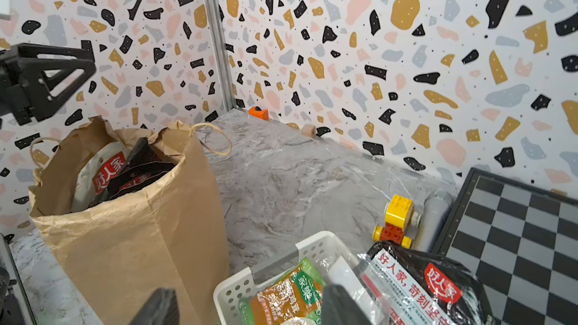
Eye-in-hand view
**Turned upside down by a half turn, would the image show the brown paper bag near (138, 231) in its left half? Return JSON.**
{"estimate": "no"}

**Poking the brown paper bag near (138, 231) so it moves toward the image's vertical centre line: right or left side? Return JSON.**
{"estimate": "left"}

